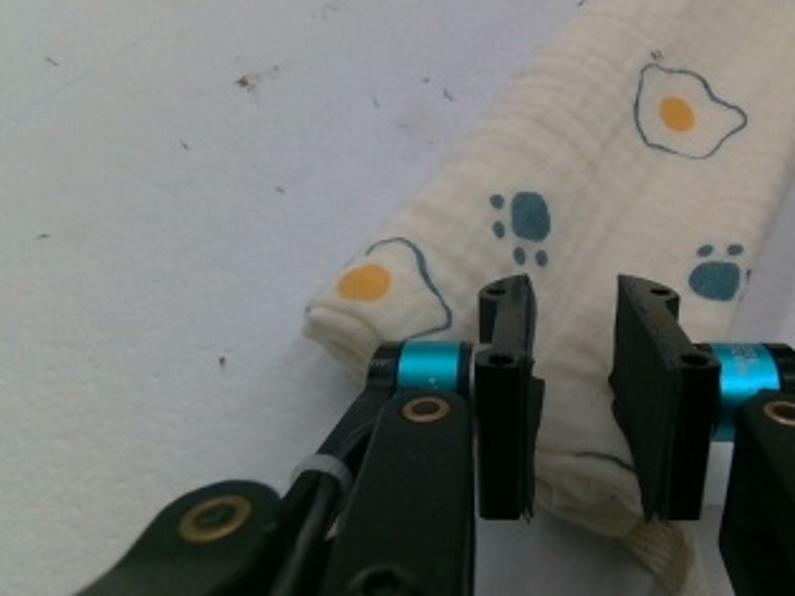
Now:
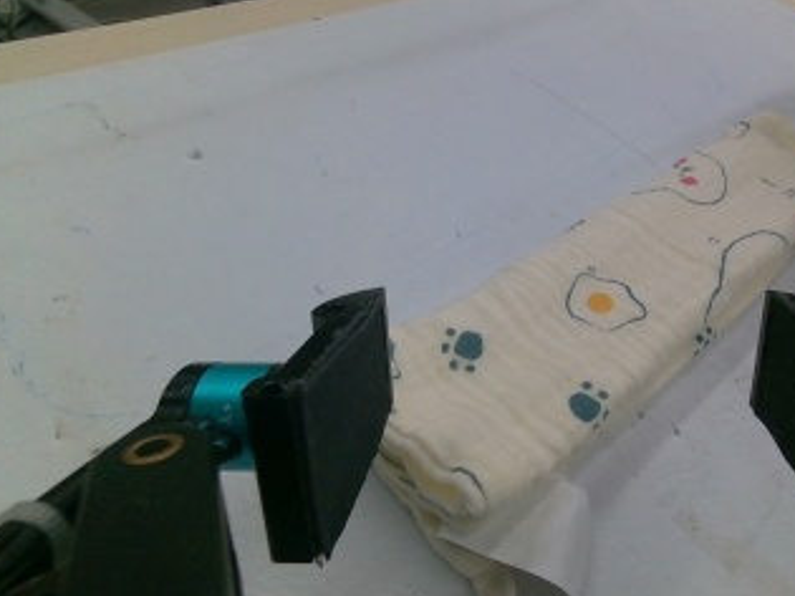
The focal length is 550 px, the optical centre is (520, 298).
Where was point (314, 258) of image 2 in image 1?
[42, 29]
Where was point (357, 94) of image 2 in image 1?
out of view
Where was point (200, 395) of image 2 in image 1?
on the gripper
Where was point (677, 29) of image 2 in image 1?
out of view
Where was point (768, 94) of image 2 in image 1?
out of view
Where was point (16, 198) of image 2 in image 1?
out of view
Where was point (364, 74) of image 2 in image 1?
out of view
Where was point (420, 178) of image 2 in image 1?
out of view
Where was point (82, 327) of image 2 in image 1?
out of view
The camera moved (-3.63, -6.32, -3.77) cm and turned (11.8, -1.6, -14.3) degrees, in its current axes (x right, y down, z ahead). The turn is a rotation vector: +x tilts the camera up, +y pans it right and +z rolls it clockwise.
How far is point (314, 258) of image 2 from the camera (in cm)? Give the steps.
Match in image 1: (42, 29)
Lens distortion: small
Corrected for the turn = (42, 29) rotated by (-11.8, 1.6, 14.3) degrees = (168, 68)
Disparity in y = 68 − 258 = -190 px
Pixels from centre = 68 − 298 = -230 px
Depth = (focal length × move down − pixels from centre × move ahead) / disparity = (550 × (-6.32) − (-230) × (-3.77)) / (-190) = (-3476 − 867.1) / (-190) = -4343.1 / (-190) = 22.9 cm
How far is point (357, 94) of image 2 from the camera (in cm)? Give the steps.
Match in image 1: out of view, so can't triangulate
Depth by eye ≈ 30.6 cm
